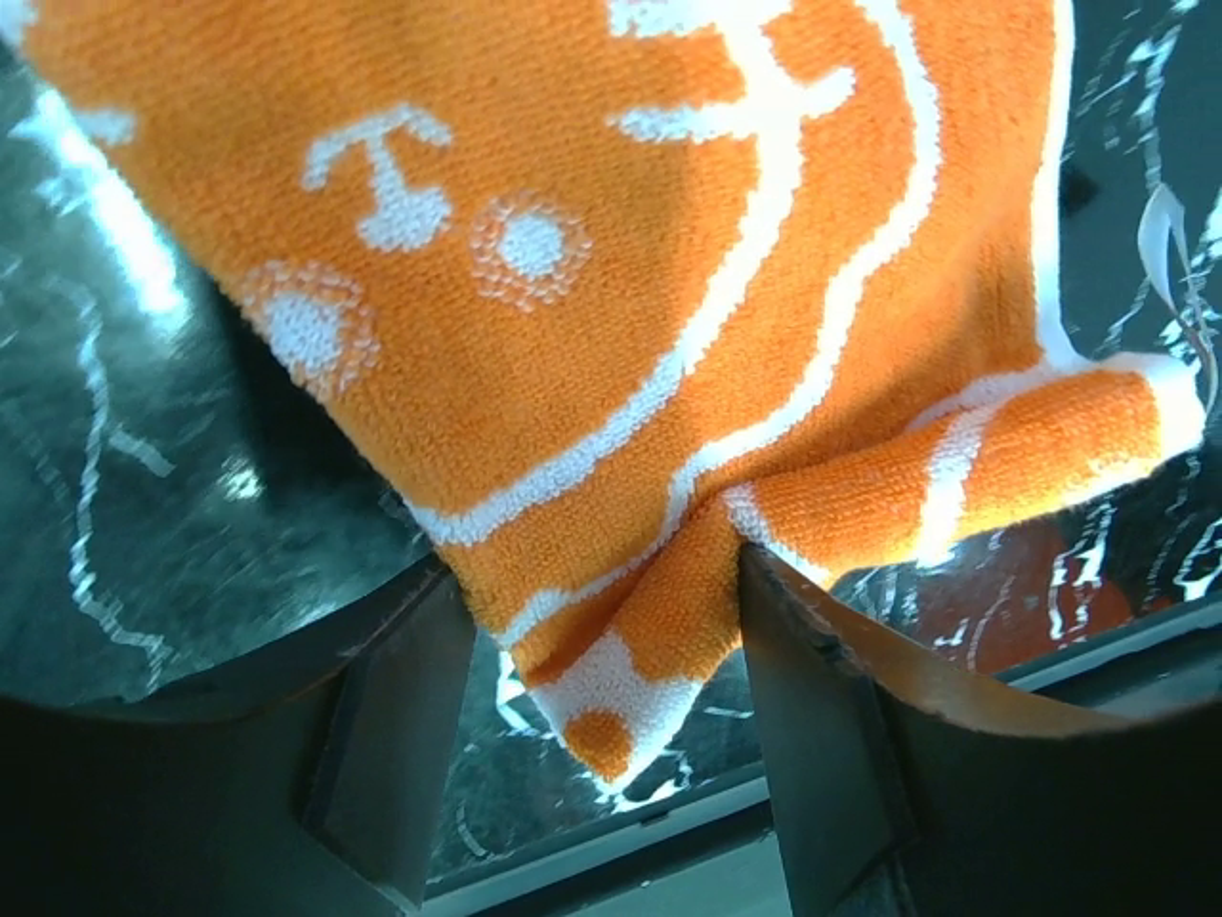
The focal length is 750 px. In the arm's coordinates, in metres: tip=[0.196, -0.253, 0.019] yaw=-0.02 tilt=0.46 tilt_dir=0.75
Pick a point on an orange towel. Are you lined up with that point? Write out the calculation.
Orange towel: pixel (655, 285)
Spot straight below the gripper: (604, 562)
Error right in the picture ≈ 0.006 m
Error up in the picture ≈ 0.057 m
Picture right, in the arm's axes = (cos(yaw), sin(yaw)) = (cos(-0.02), sin(-0.02)) = (1.000, -0.020)
Picture up, in the arm's axes = (-sin(yaw), cos(yaw)) = (0.020, 1.000)
Move = error right · picture right + error up · picture up = 0.006 · (1.000, -0.020) + 0.057 · (0.020, 1.000) = (0.007, 0.057) m
New position = tip + move = (0.196, -0.253) + (0.007, 0.057) = (0.203, -0.196) m
Distance to move = √(0.007² + 0.057²) = 0.057 m
Lined up (within 0.02 m)? 0.057 ≥ 0.02, so no
